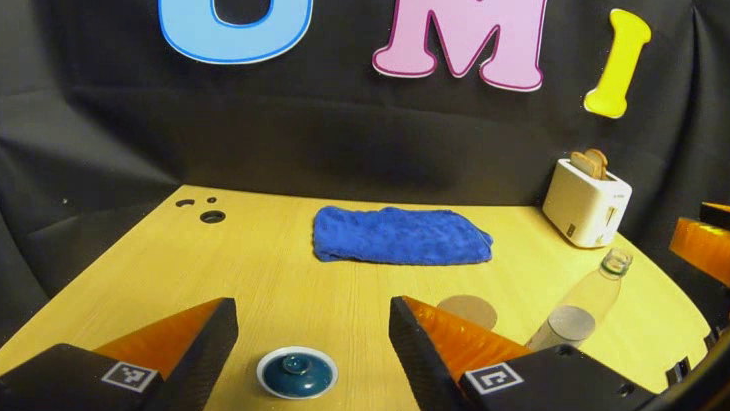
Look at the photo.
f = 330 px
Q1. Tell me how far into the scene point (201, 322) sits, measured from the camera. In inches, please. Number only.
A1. 4.8

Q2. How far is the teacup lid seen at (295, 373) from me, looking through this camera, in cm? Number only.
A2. 28.0

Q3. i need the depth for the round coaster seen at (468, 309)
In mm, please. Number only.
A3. 454

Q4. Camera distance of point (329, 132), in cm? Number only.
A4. 60.0

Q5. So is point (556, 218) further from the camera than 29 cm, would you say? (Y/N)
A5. Y.

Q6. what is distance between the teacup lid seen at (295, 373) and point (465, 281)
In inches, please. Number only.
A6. 13.3

